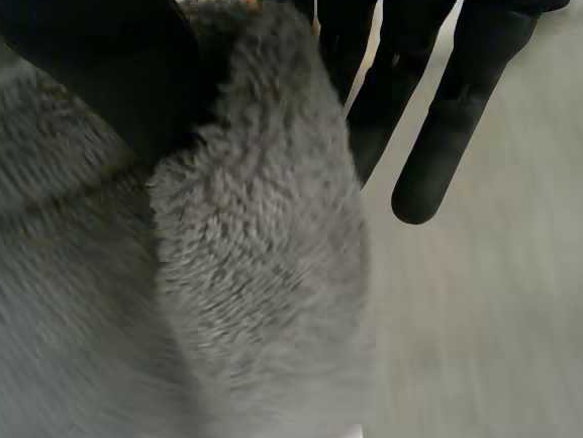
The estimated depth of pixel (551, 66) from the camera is 27.2 in.
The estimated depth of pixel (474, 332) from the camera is 22.5 in.
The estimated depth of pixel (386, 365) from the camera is 23.8 in.
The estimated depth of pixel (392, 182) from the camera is 28.6 in.
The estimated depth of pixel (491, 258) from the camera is 23.8 in.
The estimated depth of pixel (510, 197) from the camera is 24.7 in.
